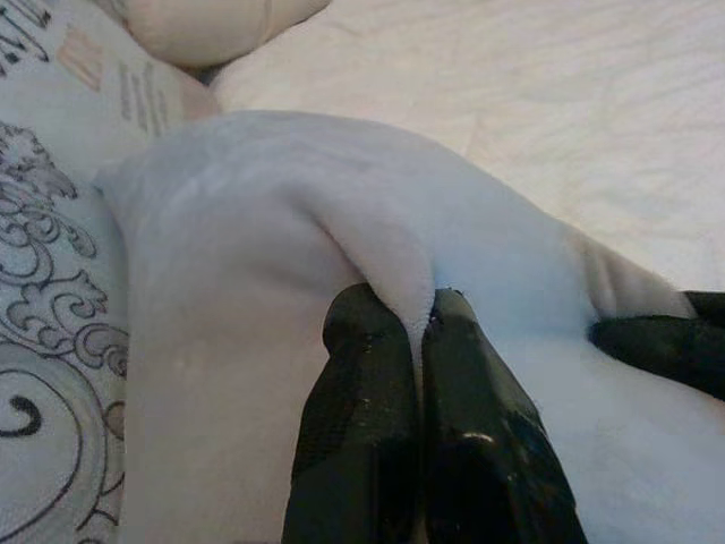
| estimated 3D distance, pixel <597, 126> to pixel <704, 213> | 14.8 centimetres. |
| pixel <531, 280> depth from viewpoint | 14.7 centimetres. |
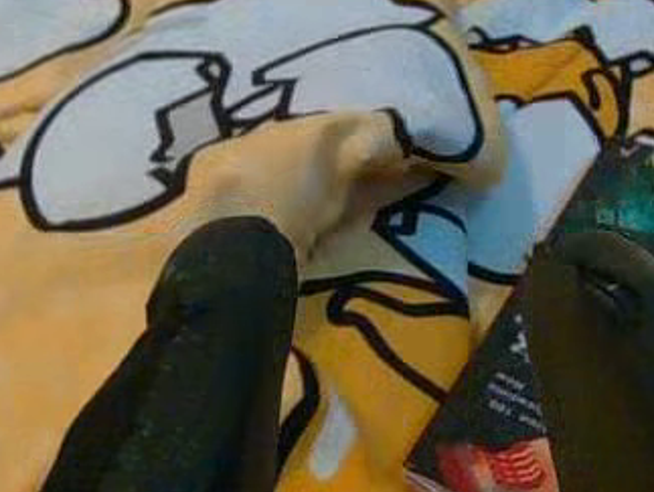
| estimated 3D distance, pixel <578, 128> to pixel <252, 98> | 15.5 centimetres. |
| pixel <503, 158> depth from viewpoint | 34.2 centimetres. |
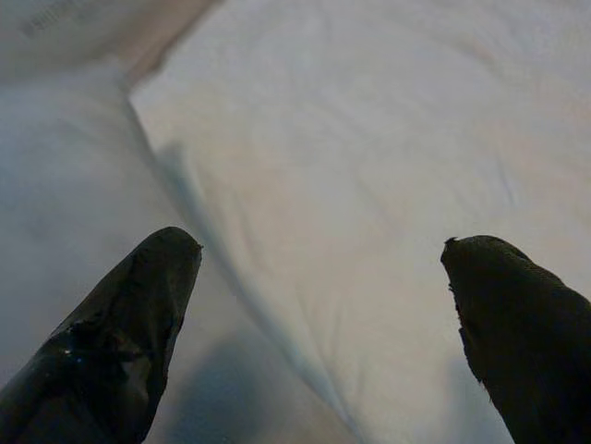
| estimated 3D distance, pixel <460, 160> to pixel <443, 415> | 18.4 centimetres. |
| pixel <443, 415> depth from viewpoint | 18.7 centimetres. |
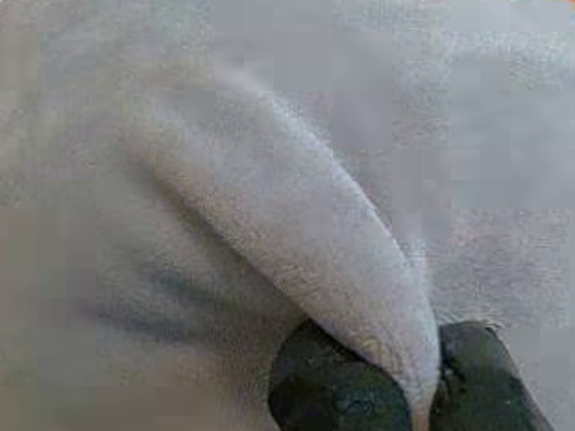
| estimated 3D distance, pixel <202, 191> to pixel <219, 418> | 3.1 centimetres. |
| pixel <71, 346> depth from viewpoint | 12.1 centimetres. |
